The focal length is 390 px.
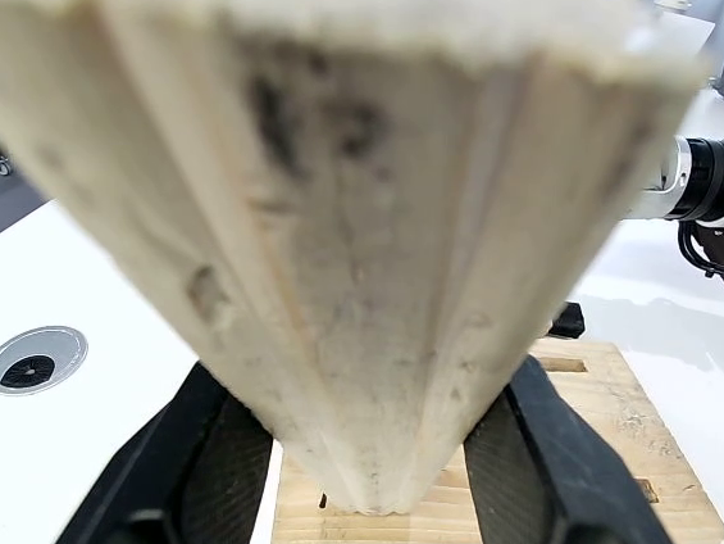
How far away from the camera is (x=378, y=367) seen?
0.06 metres

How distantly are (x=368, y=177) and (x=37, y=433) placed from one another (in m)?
0.28

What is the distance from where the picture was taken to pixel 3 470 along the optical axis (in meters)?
0.20

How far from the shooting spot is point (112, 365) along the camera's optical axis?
0.840ft

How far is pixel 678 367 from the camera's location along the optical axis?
303 mm

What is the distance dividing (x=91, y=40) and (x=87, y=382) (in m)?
0.27

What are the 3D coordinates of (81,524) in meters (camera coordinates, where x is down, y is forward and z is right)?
(0.033, 0.050, -0.037)

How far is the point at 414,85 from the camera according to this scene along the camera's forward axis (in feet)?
0.11

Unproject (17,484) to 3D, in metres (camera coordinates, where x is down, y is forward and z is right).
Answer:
(0.110, 0.197, -0.179)

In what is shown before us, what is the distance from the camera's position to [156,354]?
26.5 cm

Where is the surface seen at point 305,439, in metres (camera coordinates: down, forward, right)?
(0.033, 0.073, -0.011)

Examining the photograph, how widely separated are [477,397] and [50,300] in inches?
13.14

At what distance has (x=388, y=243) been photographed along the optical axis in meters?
0.04

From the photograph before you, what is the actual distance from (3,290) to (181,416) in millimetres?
328

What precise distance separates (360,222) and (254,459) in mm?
52

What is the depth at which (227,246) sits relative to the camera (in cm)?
4.4

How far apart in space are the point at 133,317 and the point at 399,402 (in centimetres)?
28.3

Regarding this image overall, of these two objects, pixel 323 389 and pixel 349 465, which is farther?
pixel 349 465

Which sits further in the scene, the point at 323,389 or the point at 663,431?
the point at 663,431

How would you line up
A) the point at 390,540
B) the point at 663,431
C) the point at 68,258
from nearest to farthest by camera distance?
the point at 390,540 < the point at 663,431 < the point at 68,258

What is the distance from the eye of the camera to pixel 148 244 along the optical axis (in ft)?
0.14

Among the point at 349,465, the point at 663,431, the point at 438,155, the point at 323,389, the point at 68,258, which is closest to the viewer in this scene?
the point at 438,155

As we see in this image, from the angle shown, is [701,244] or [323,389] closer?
[323,389]
